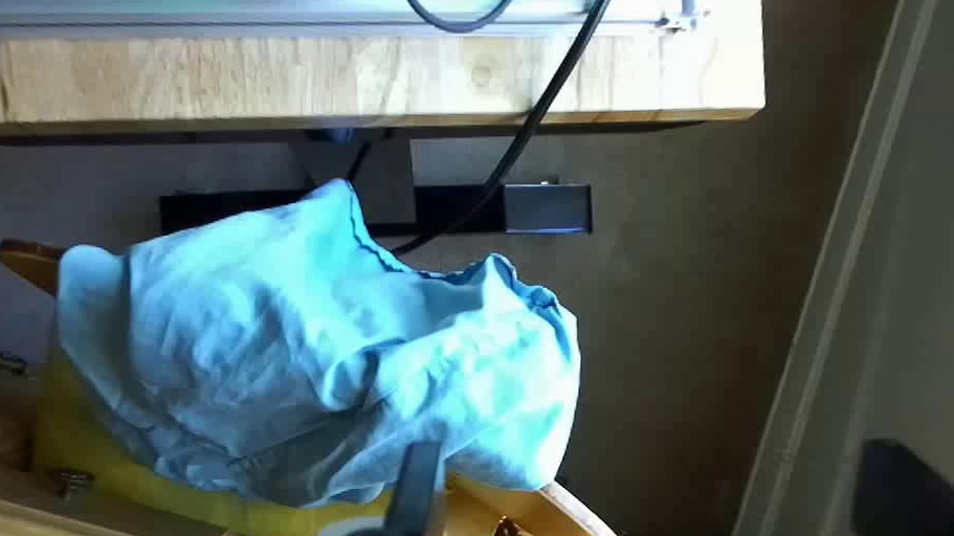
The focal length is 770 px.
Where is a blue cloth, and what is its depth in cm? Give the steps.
Pixel: (275, 354)
Edges: (71, 363), (575, 324)
Size in pixels = sqrt((575 - 71)**2 + (363 - 324)**2) = 506 px
True size ~ 34.7 cm
Distance = focal length * true size / size in pixels = 770 * 34.7 / 506 = 52.8 cm
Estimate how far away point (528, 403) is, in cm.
52.3
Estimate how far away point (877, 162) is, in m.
1.05
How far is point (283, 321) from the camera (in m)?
0.49
